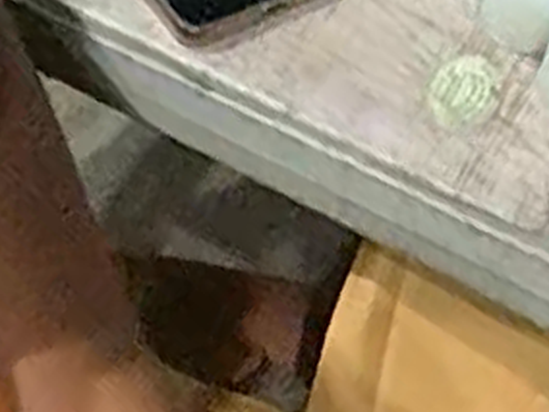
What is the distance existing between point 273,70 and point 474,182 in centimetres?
8.7

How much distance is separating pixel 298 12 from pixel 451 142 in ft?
0.274

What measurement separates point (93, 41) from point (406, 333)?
18.1 cm

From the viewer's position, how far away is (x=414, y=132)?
1.345ft

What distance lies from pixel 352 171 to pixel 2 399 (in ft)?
0.735

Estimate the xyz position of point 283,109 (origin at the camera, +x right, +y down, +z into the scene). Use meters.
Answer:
(0.003, -0.037, 0.411)

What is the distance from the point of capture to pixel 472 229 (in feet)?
1.312

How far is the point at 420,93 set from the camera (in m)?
0.420

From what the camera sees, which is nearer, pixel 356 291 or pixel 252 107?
pixel 252 107

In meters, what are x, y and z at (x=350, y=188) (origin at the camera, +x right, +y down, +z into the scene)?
(0.029, -0.007, 0.416)

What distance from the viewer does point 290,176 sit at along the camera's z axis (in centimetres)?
42.8

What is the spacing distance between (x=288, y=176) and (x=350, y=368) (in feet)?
0.293

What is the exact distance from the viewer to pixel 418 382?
47.2 centimetres

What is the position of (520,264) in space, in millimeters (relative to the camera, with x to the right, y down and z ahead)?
(89, 21, 399)

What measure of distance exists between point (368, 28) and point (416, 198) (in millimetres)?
79

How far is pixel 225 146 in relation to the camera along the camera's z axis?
43.5 centimetres

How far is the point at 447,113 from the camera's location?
417 millimetres

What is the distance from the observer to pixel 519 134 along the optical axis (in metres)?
0.414

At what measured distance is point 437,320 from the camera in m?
0.471
